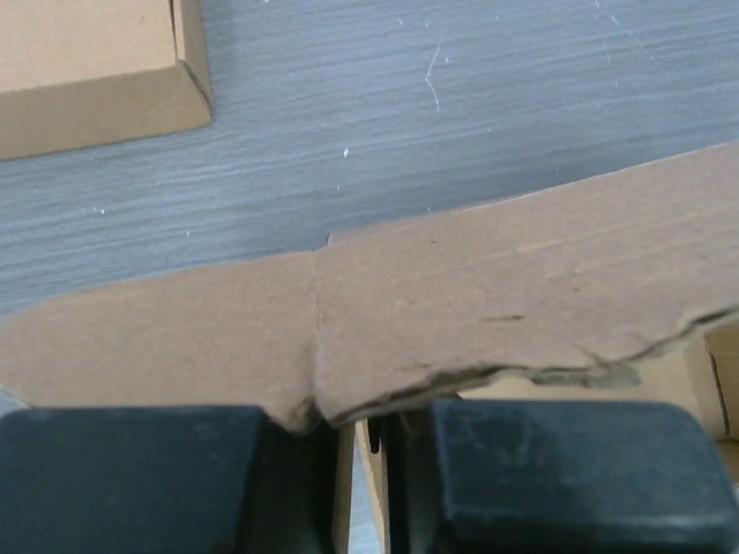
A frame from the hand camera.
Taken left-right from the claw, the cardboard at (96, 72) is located 0.172 m to the left.
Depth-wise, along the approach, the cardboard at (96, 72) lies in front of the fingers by 0.198 m.
